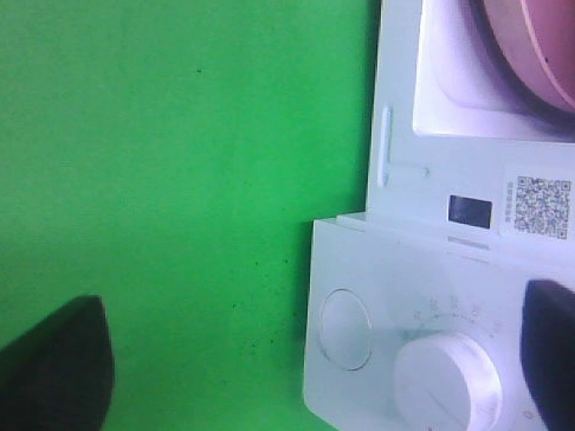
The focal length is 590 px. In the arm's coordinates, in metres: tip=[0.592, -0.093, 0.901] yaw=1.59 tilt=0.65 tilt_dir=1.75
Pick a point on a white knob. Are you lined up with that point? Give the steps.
White knob: at (447, 385)
Going straight down, the gripper lands at: (79, 174)
Offset right in the image ~ 0.082 m
Offset up in the image ~ -0.062 m
Image right, in the arm's axes = (cos(yaw), sin(yaw)) = (cos(1.59), sin(1.59)) = (-0.019, 1.000)
Image up, in the arm's axes = (-sin(yaw), cos(yaw)) = (-1.000, -0.019)
Move = offset right * image right + offset up * image up = 0.082 * (-0.019, 1.000) + (-0.062) * (-1.000, -0.019) = (0.060, 0.083) m
Goal = tip + move = (0.592, -0.093) + (0.060, 0.083) = (0.652, -0.010) m
Length of the move = sqrt(0.060**2 + 0.083**2) = 0.102 m
Lined up (within 0.02 m)? 0.102 >= 0.02, so no
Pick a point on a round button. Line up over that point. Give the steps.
Round button: at (344, 329)
Going straight down, the gripper lands at: (79, 174)
Offset right in the image ~ 0.097 m
Offset up in the image ~ -0.078 m
Image right, in the arm's axes = (cos(yaw), sin(yaw)) = (cos(1.59), sin(1.59)) = (-0.019, 1.000)
Image up, in the arm's axes = (-sin(yaw), cos(yaw)) = (-1.000, -0.019)
Move = offset right * image right + offset up * image up = 0.097 * (-0.019, 1.000) + (-0.078) * (-1.000, -0.019) = (0.076, 0.098) m
Goal = tip + move = (0.592, -0.093) + (0.076, 0.098) = (0.668, 0.005) m
Length of the move = sqrt(0.076**2 + 0.098**2) = 0.124 m
Already lined up (within 0.02 m)? 0.124 >= 0.02, so no
